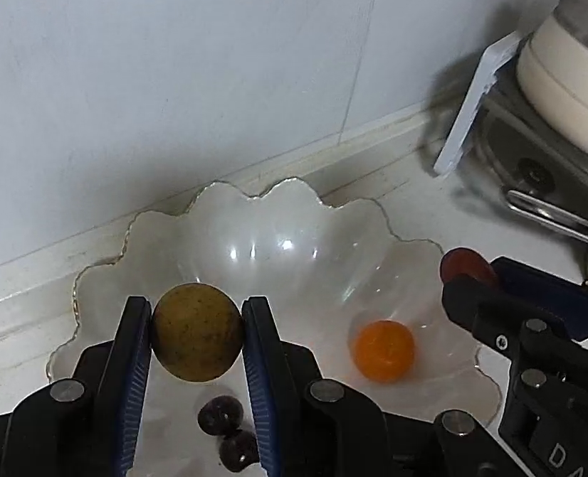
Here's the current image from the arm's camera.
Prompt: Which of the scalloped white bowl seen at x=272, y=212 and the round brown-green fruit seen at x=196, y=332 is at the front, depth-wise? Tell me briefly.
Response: Closer: the round brown-green fruit

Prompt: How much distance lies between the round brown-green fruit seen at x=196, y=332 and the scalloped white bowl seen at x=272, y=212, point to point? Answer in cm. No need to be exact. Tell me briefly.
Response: About 23 cm.

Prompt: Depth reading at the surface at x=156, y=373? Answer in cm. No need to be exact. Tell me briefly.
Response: Roughly 28 cm.

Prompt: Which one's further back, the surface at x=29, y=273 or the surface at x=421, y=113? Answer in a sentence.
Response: The surface at x=421, y=113 is deeper.

